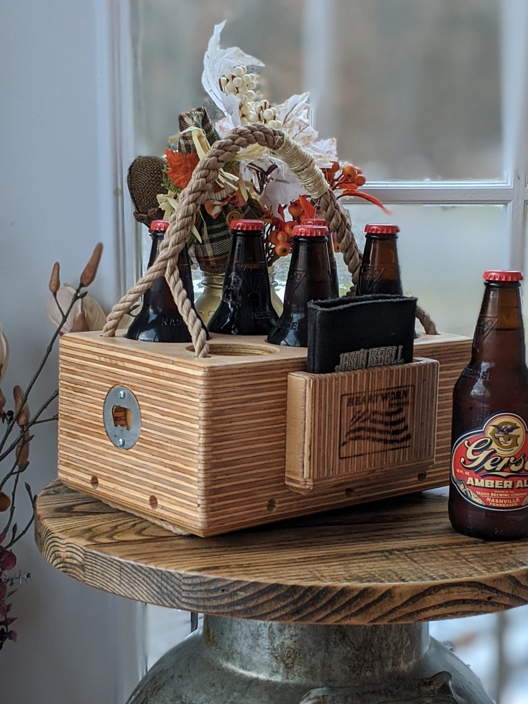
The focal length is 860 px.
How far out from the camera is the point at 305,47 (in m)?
1.58

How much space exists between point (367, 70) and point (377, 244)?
2.32 feet

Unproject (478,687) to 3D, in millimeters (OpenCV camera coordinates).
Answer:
(264, 413, 1042)

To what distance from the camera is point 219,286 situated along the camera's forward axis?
125cm

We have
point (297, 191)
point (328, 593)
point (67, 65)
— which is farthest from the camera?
point (67, 65)

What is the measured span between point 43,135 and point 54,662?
1013 mm

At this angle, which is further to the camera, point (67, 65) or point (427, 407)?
point (67, 65)

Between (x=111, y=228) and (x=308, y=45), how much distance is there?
0.49 metres

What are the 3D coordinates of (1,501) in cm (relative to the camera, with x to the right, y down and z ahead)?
(-43, 25, 141)

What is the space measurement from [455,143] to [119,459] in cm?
100

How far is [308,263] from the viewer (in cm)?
96

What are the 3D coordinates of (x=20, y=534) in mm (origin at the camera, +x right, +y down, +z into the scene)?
(-453, 339, 1598)

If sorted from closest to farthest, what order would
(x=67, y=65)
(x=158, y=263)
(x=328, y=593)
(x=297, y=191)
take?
(x=328, y=593)
(x=158, y=263)
(x=297, y=191)
(x=67, y=65)

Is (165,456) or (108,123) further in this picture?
(108,123)

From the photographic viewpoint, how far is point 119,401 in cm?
94

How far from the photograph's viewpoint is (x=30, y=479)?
1.64m

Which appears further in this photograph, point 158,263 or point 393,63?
point 393,63

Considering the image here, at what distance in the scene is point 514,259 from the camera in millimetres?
1650

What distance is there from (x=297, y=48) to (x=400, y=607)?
3.73ft

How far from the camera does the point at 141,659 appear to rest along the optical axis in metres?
1.71

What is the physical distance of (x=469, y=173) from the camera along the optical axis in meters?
1.63

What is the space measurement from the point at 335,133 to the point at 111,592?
105 cm

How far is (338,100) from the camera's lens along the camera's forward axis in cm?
160
